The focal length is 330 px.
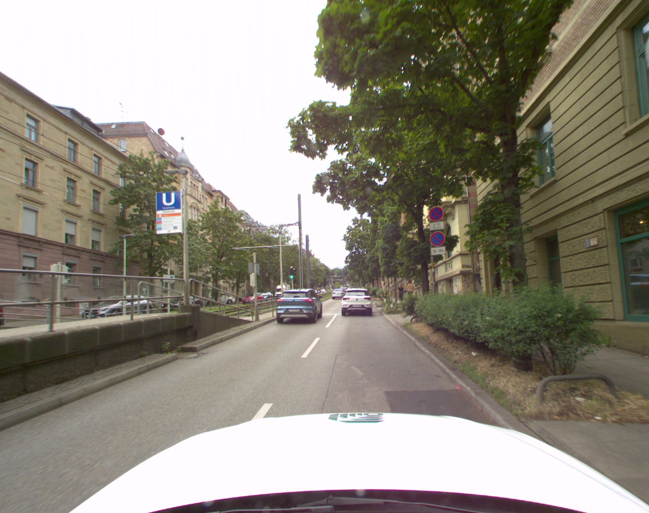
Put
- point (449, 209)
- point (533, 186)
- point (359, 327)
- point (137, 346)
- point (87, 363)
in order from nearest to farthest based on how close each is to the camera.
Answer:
point (533, 186)
point (87, 363)
point (137, 346)
point (359, 327)
point (449, 209)

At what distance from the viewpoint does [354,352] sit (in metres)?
7.76

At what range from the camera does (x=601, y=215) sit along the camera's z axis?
6711 millimetres

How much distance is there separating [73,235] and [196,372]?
30.1m

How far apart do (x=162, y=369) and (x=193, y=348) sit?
1.86 m

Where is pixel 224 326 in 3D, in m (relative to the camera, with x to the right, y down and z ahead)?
(-3.33, 2.37, 11.51)

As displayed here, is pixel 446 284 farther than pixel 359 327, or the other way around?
pixel 446 284

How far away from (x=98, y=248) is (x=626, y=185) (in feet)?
122

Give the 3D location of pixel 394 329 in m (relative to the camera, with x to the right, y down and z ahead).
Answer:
(2.63, 2.68, 11.96)

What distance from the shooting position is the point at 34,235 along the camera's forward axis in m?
26.6

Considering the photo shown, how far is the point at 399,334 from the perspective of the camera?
10646mm

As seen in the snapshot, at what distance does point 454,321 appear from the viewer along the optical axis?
564 centimetres

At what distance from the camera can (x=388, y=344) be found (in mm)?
8858

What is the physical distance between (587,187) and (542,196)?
186cm

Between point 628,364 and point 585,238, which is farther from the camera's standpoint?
point 585,238

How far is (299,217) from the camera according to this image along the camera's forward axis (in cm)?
3310

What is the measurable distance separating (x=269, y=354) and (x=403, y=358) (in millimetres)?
3117

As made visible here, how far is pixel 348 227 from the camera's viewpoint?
4452 cm

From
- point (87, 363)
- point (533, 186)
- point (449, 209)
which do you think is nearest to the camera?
point (533, 186)

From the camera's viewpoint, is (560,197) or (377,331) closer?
(560,197)

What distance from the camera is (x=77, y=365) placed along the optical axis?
5.56 meters

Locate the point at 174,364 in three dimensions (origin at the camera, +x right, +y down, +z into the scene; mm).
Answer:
(-3097, 2243, 7138)

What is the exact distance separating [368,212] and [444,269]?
9.02m
